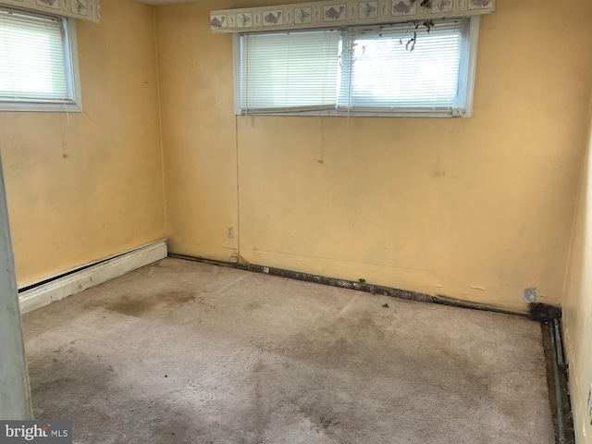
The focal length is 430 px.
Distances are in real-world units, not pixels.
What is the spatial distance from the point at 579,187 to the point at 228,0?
3.00 metres

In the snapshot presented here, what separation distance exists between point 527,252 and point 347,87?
1.80 m

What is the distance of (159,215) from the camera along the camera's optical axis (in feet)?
14.0

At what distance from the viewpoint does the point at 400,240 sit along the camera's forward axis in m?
3.43

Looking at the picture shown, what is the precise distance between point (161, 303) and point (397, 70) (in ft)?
8.10

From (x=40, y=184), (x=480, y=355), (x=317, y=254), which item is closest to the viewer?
(x=480, y=355)

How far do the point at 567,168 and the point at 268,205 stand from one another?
227 cm

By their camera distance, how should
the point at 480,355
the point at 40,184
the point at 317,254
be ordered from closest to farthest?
the point at 480,355, the point at 40,184, the point at 317,254

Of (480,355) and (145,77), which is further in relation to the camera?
(145,77)

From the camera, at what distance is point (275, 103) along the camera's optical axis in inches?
143

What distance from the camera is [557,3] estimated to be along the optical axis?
271 centimetres

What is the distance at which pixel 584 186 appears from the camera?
8.79 ft

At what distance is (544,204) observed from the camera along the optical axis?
297cm

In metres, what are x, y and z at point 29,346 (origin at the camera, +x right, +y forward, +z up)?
(-1.62, 2.63, -0.76)

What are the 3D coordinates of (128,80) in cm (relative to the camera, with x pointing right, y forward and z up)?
(-145, 374, 122)

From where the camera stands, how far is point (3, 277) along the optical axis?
0.83 m

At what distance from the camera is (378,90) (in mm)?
3262

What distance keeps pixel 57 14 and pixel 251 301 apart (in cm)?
247

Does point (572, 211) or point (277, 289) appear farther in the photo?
point (277, 289)

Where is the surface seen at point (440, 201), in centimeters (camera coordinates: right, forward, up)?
(108, 324, 16)

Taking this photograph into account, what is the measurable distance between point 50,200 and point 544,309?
12.1 ft

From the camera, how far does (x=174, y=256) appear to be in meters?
4.37

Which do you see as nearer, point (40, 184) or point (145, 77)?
point (40, 184)
